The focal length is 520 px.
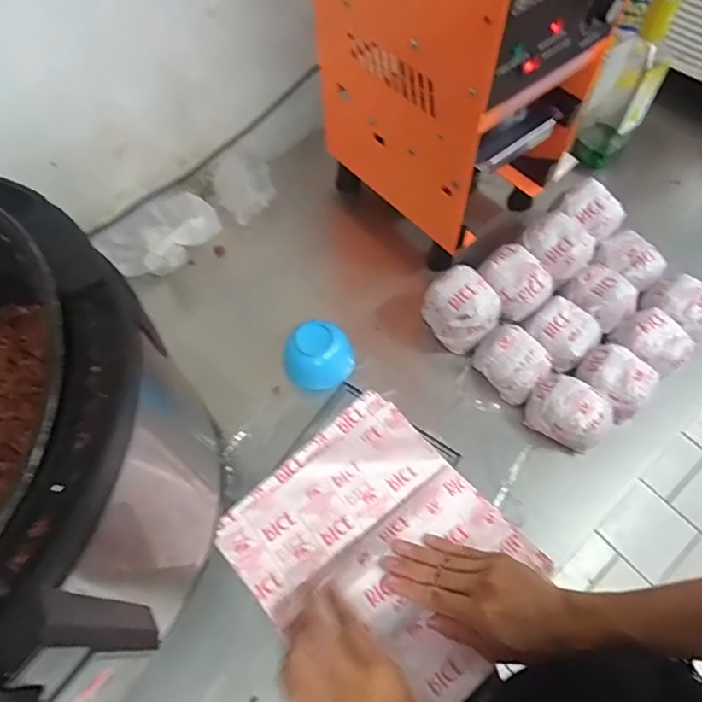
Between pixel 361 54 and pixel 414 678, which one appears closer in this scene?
pixel 414 678

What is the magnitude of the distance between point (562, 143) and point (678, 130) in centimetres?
33.9

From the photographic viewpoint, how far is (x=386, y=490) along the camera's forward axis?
57.8 centimetres

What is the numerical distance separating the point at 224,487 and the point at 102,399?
0.274 m

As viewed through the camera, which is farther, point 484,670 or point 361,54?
point 361,54

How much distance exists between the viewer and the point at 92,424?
1.043ft

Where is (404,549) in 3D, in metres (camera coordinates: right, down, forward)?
(0.052, 0.194, 0.505)

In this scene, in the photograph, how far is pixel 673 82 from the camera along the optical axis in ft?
2.662

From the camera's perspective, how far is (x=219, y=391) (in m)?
0.771

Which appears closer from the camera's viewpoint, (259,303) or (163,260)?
(163,260)

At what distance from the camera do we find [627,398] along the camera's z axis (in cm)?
56.6

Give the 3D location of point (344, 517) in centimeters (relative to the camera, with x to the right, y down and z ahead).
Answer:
(-0.7, 18.3, 56.5)

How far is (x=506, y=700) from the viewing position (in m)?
0.496

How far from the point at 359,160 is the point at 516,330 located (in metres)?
0.306

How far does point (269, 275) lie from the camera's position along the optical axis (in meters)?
0.775

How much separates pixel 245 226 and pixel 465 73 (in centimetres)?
38.0

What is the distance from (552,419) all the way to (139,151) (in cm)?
62.0

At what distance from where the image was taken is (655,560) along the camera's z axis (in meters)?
1.199

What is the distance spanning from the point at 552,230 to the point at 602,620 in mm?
418

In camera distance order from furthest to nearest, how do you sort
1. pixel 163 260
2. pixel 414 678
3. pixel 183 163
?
pixel 183 163 > pixel 163 260 > pixel 414 678

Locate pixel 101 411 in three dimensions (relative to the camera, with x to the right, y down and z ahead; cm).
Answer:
(-15.7, 3.8, 32.3)

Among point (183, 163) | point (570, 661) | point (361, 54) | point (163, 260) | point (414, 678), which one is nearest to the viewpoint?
point (570, 661)

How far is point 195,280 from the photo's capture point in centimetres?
73.1
